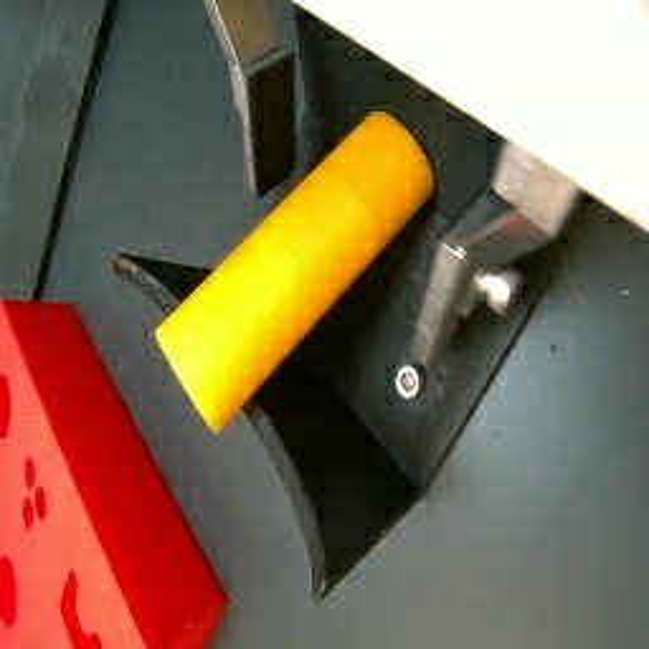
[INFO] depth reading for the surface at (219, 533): 9.0 inches
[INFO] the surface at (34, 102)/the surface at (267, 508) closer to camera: the surface at (267, 508)
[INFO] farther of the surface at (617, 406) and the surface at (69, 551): the surface at (69, 551)
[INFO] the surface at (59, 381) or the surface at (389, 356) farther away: the surface at (59, 381)
